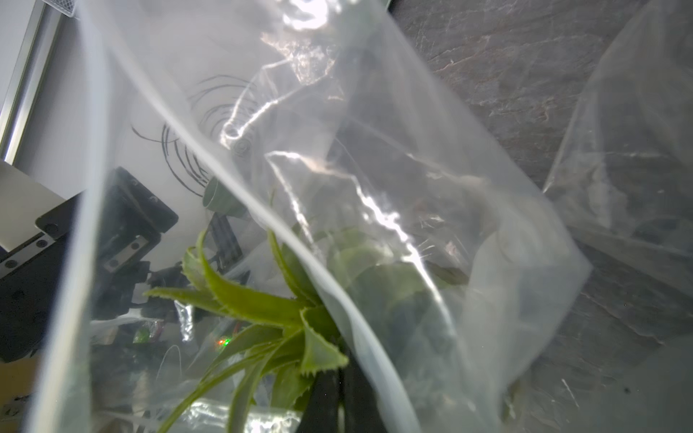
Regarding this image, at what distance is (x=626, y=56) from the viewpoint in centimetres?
19.4

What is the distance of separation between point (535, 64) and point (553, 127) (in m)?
0.070

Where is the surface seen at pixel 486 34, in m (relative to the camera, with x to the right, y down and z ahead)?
(0.172, -0.196, 0.281)

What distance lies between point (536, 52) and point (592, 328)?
0.778 feet

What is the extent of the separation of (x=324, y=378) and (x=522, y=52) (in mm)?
330

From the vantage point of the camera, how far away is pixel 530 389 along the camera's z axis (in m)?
0.180

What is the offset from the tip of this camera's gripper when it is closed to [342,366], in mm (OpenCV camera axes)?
(0, -5, -16)

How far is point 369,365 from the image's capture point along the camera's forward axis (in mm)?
80

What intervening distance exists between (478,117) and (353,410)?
28.7 cm

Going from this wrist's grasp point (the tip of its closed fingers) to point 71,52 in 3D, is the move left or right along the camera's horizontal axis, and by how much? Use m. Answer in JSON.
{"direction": "left", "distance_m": 0.489}

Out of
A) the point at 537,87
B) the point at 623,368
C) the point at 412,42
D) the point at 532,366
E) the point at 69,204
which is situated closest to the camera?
the point at 623,368

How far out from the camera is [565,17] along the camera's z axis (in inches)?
9.09

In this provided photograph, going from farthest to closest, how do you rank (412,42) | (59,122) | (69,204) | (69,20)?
(59,122) > (69,20) > (412,42) > (69,204)

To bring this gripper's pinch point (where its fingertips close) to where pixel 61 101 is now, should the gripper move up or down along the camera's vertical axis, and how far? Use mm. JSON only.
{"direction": "up", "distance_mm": 251}

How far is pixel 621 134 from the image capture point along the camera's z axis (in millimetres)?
184

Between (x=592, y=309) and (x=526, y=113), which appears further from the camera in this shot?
(x=526, y=113)

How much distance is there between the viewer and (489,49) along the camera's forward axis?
0.273 metres

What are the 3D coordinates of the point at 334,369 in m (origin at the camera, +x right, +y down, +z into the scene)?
(-0.001, 0.046, 0.077)

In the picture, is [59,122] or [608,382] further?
[59,122]

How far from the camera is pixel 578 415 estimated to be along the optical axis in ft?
0.532

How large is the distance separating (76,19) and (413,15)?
1.929 ft

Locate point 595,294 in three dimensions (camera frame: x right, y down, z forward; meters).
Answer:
(0.182, 0.052, 0.172)

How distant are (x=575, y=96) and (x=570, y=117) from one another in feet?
0.059

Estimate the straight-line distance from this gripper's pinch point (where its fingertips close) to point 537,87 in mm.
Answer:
285

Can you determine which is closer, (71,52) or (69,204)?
(69,204)

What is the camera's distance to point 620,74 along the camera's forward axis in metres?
0.193

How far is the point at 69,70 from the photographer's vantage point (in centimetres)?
44.7
